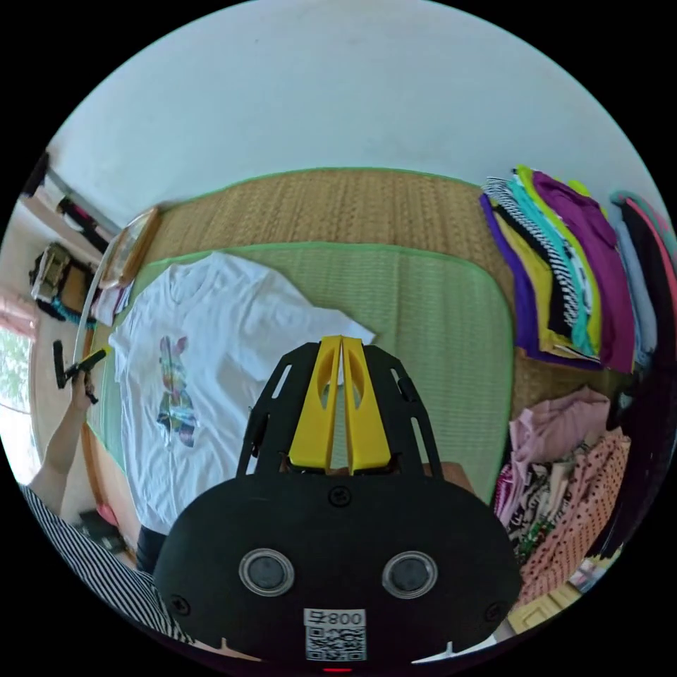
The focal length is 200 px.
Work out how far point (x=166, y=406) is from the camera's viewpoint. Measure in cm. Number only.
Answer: 36.4
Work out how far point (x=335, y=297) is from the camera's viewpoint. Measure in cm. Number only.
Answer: 35.2
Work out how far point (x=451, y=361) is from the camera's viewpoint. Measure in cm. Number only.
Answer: 30.0
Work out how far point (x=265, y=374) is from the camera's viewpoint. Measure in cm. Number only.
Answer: 34.3
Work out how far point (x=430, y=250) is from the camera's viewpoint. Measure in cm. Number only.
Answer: 34.7
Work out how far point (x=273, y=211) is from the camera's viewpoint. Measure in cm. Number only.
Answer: 42.6
